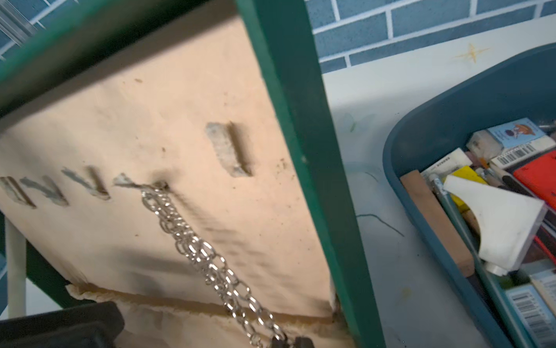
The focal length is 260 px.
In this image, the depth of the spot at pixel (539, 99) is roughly 20 centimeters.
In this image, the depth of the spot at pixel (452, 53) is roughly 32 centimeters.
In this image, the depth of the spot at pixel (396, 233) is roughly 22 centimeters.
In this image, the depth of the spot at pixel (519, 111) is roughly 21 centimeters.
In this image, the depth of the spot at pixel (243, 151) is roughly 9 centimeters.
